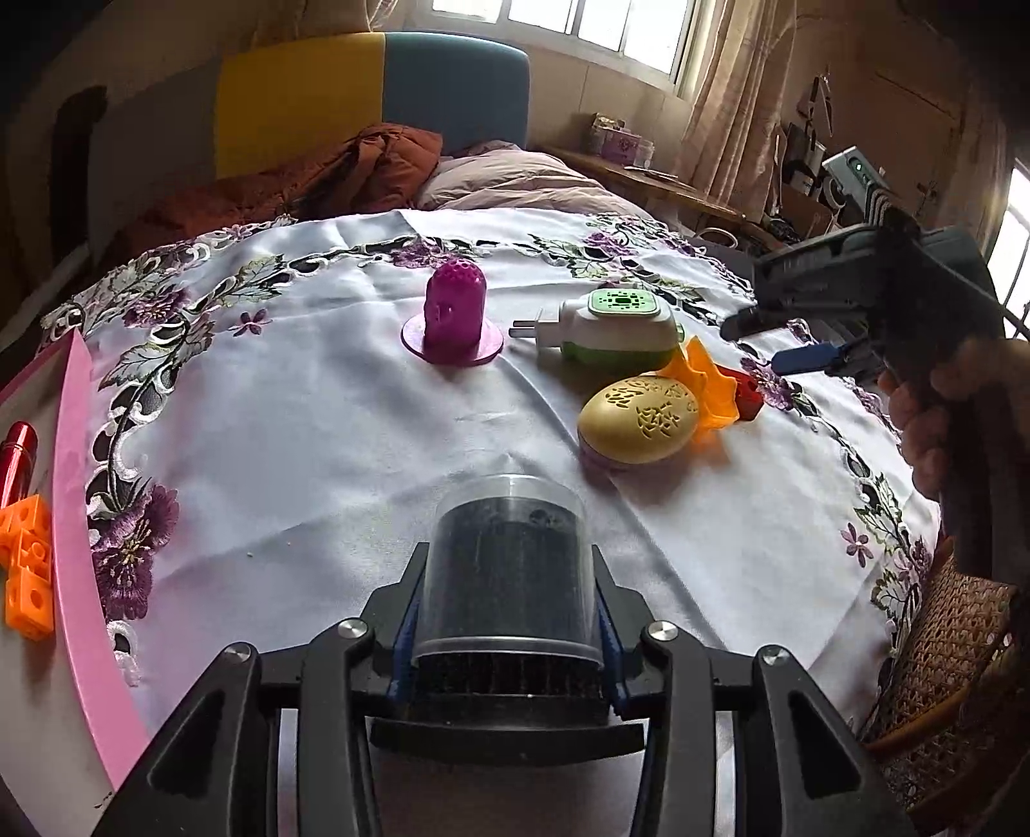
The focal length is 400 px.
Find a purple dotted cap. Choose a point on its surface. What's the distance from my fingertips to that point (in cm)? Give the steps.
Where the fingertips would meet: pixel (505, 553), depth ≈ 13.1 cm
Purple dotted cap: pixel (452, 332), depth ≈ 19.5 cm
Forward = object depth − fingertip depth = 19.5 − 13.1 = 6.4 cm
Right of the fingertips ≈ -2.7 cm
Down from the fingertips ≈ -9.5 cm
Distance = √(forward² + right² + down²) = √(6.4² + (-2.7)² + (-9.5)²) = 11.8 cm
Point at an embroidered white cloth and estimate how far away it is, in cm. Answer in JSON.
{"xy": [277, 454], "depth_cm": 13.8}
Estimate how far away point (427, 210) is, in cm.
53.0
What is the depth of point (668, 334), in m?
0.18
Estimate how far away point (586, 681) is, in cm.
7.1
